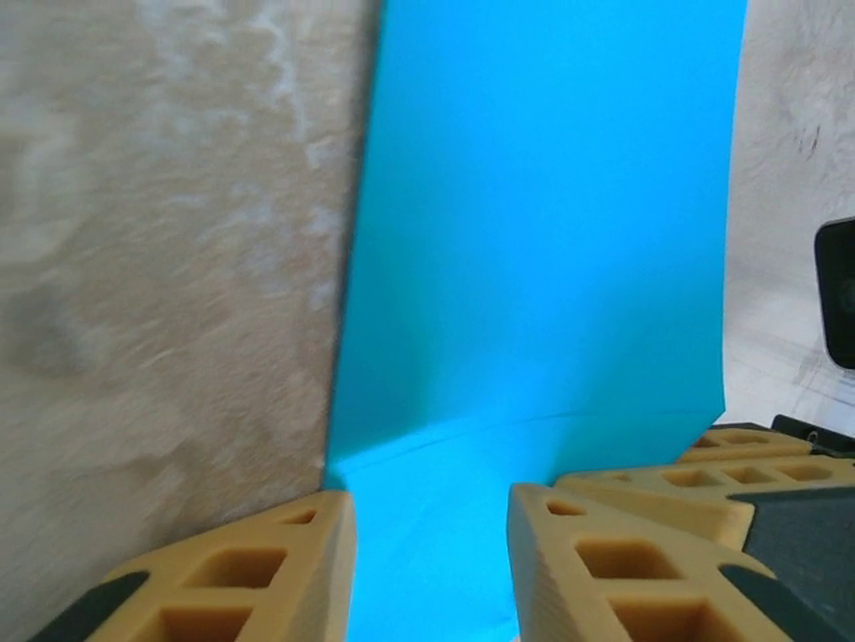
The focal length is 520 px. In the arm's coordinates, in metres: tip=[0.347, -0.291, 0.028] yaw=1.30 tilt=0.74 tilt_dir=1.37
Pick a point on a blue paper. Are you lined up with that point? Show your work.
Blue paper: at (532, 333)
Where the gripper would land if it went straight down: (398, 485)
Gap right in the picture ~ 0.031 m
Gap up in the picture ~ 0.024 m
Picture right, in the arm's axes = (cos(yaw), sin(yaw)) = (cos(1.30), sin(1.30)) = (0.267, 0.964)
Picture up, in the arm's axes = (-sin(yaw), cos(yaw)) = (-0.964, 0.267)
Move = gap right * picture right + gap up * picture up = 0.031 * (0.267, 0.964) + 0.024 * (-0.964, 0.267) = (-0.015, 0.036) m
New position = tip + move = (0.347, -0.291) + (-0.015, 0.036) = (0.332, -0.255) m
Distance to move = sqrt((-0.015)**2 + 0.036**2) = 0.039 m
Lined up (within 0.02 m)? 0.039 >= 0.02, so no
